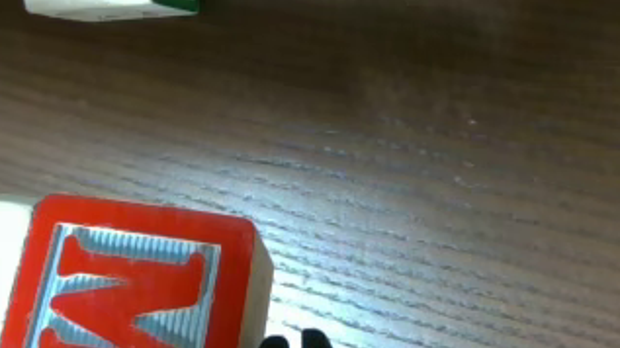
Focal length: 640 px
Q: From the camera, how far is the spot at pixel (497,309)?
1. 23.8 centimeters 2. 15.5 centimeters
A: 2. 15.5 centimeters
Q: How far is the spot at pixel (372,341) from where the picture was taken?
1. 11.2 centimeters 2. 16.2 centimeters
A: 2. 16.2 centimeters
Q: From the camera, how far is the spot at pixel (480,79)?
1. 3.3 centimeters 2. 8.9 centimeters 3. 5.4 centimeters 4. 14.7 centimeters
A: 4. 14.7 centimeters
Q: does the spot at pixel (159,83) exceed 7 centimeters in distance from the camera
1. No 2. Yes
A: 2. Yes
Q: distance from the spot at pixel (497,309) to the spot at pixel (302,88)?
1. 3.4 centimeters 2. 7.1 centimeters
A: 2. 7.1 centimeters
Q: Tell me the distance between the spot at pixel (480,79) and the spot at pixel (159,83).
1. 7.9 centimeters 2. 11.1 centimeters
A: 1. 7.9 centimeters
